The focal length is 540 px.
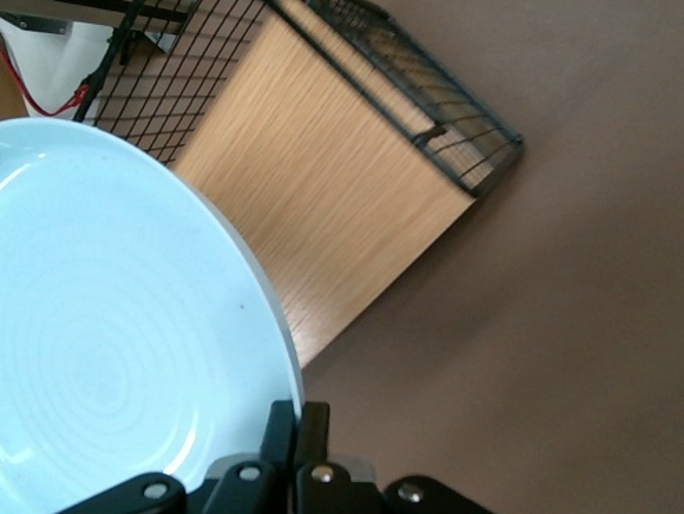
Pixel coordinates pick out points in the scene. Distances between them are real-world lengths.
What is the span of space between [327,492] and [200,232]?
0.09 meters

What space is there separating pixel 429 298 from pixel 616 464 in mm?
208

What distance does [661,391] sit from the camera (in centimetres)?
42.5

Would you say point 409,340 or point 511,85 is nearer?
point 511,85

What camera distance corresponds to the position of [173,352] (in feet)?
0.61

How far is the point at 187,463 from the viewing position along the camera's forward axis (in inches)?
7.59

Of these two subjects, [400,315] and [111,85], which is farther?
[111,85]

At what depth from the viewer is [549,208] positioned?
419 millimetres

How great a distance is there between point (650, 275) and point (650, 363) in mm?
73

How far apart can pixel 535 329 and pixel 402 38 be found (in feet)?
0.85

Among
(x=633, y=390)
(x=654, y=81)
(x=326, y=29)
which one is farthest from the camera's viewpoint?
(x=633, y=390)

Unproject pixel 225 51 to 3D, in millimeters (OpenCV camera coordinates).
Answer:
(-108, -189, 486)

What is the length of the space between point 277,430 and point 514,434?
1.311 feet

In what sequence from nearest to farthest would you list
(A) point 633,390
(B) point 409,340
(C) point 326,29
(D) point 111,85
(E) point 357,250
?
(C) point 326,29
(E) point 357,250
(A) point 633,390
(B) point 409,340
(D) point 111,85

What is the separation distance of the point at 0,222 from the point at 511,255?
36.1 centimetres

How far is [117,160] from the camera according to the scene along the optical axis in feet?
0.56

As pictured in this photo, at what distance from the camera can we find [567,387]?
45.3cm

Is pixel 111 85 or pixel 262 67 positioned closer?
pixel 262 67

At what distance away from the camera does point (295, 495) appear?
0.369ft

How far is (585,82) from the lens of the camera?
1.260 ft

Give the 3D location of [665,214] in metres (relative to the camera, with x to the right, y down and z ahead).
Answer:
(0.236, -0.031, 0.389)

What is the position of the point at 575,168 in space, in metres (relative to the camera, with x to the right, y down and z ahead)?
(0.177, -0.067, 0.403)

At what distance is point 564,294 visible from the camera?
0.43 metres
